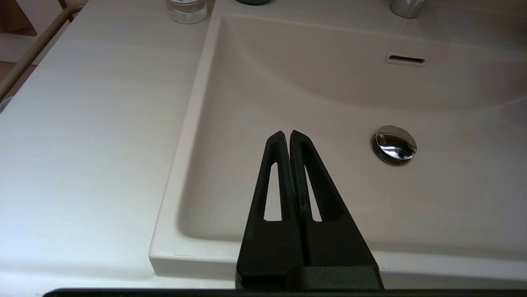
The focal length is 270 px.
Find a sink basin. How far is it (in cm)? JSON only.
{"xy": [330, 81], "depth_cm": 44.7}
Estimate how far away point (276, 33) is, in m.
0.396
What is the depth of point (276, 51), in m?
0.415
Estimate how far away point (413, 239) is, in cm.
35.7
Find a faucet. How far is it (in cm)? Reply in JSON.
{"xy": [405, 12], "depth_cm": 42.3}
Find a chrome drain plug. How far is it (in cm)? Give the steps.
Location: (394, 145)
Endpoints: (376, 131), (411, 158)
Size in the image = √((411 − 376)² + (158 − 131)²) = 44 px
Actual size ≈ 6.8 cm
Distance = focal length × actual size / size in the image = 270 × 6.8 / 44 = 41.7 cm
